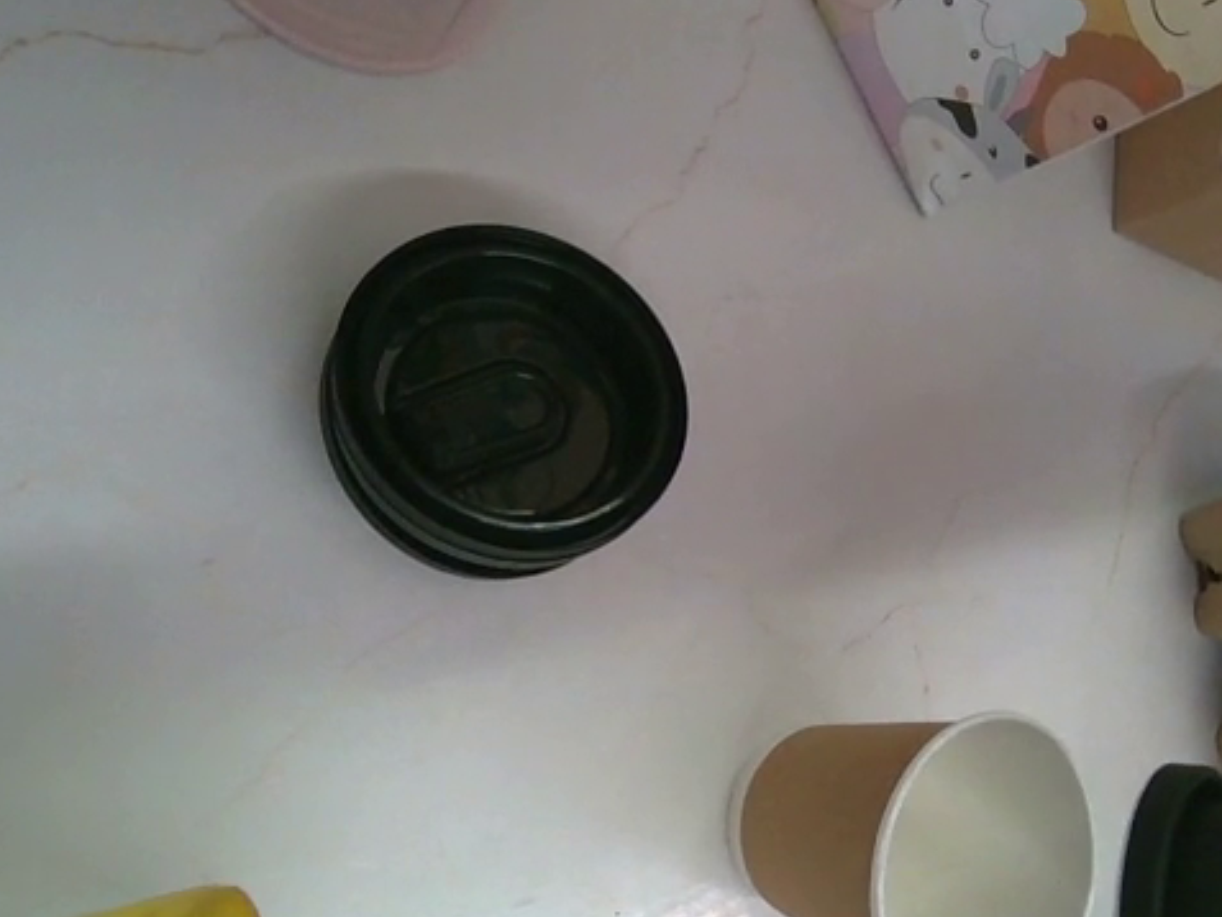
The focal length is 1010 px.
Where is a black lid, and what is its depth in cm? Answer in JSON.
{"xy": [500, 385], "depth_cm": 25.9}
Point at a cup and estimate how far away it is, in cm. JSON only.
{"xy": [961, 820], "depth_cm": 32.8}
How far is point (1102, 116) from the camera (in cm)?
32.6
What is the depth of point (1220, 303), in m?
0.52
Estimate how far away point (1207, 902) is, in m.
0.20
